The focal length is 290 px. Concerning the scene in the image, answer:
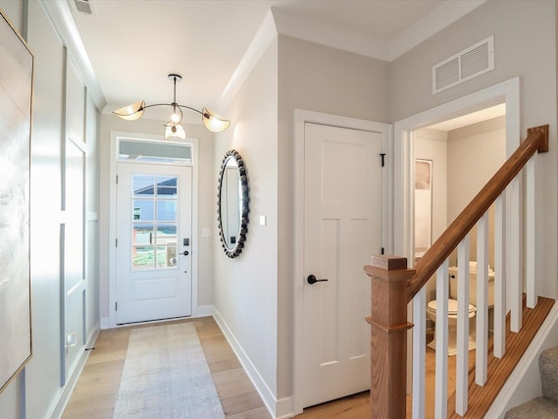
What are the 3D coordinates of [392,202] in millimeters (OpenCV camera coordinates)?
(940, -57, 2400)

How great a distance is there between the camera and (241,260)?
2.86 metres

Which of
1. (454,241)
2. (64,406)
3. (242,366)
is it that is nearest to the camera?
(454,241)

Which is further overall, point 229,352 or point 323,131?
point 229,352

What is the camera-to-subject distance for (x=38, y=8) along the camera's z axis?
5.45 ft

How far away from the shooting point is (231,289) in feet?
10.5

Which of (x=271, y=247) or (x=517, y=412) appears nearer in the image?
(x=517, y=412)

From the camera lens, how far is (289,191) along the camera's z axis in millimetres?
2081

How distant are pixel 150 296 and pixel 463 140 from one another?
445 cm

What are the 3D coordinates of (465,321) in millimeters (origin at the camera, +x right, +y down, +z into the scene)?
(741, 445, 1159)

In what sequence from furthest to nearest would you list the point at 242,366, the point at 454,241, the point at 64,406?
the point at 242,366 → the point at 64,406 → the point at 454,241

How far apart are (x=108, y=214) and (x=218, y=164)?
5.01ft

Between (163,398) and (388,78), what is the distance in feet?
10.4

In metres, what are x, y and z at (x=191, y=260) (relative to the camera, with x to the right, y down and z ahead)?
(-1.23, 0.72, 4.04)

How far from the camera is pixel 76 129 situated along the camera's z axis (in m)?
2.53

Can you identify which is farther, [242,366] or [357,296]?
[242,366]

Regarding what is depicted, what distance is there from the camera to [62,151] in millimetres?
2108

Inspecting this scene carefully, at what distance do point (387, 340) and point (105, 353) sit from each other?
3123mm

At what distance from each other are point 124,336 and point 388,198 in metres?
3.33

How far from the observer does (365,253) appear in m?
2.32

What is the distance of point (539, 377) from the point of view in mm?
1272

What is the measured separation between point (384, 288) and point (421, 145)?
3.05 m

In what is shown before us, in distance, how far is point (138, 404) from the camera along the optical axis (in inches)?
85.6
